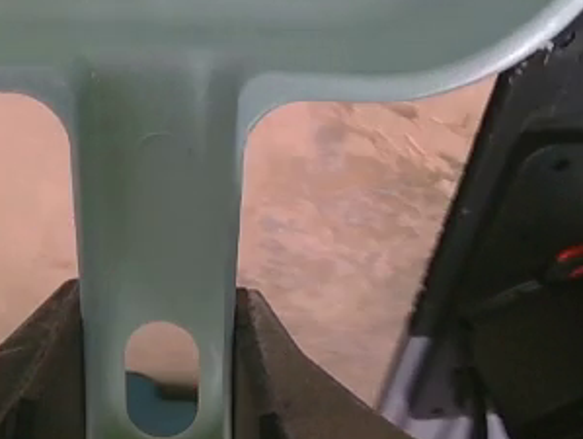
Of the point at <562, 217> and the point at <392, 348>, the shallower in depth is the point at <562, 217>.
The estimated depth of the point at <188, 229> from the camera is 122 millimeters.
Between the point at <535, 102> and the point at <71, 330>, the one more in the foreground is the point at <71, 330>.
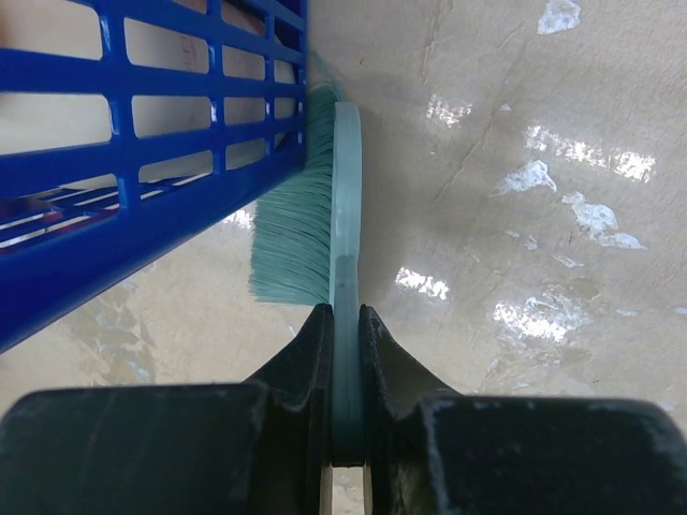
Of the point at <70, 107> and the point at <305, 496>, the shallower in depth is the point at <305, 496>.
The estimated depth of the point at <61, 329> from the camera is 329 millimeters.
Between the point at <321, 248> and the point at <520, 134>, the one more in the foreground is the point at <520, 134>.
